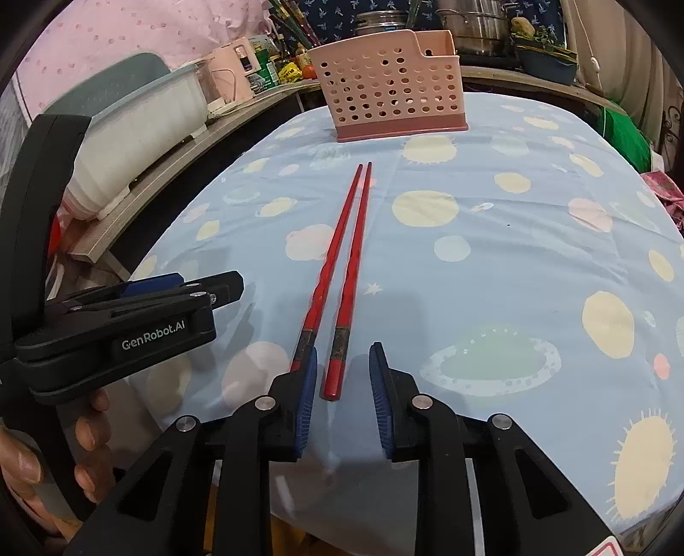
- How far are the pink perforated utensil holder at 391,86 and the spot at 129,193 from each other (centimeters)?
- 48 cm
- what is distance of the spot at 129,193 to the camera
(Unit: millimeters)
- 356 mm
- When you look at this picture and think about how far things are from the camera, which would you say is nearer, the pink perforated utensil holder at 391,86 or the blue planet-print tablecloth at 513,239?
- The blue planet-print tablecloth
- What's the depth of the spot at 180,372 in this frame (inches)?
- 6 in
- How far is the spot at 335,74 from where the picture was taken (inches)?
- 10 in
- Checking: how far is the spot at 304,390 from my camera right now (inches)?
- 3 in
